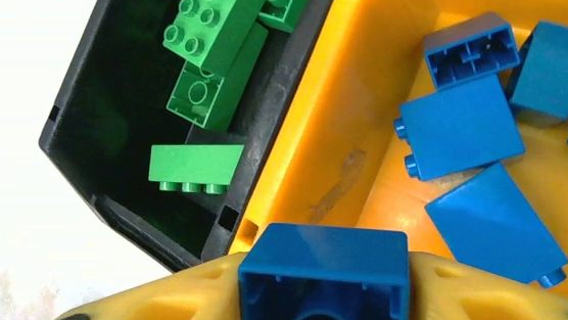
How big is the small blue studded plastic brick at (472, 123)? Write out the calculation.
Real span: about 3.8 cm
Opposite edges: (410, 144), (510, 112)
Apparent span = sqrt((510 - 410)^2 + (144 - 112)^2) = 105 px
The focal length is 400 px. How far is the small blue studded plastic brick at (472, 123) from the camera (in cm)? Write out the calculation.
Distance from the camera = focal length * real span / apparent span = 400 * 3.8 / 105 = 14.5 cm
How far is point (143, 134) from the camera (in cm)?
21.9
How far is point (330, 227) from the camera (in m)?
0.092
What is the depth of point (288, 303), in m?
0.085
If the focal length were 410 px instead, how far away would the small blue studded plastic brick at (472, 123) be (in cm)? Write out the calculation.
Distance from the camera = focal length * real span / apparent span = 410 * 3.8 / 105 = 14.8 cm
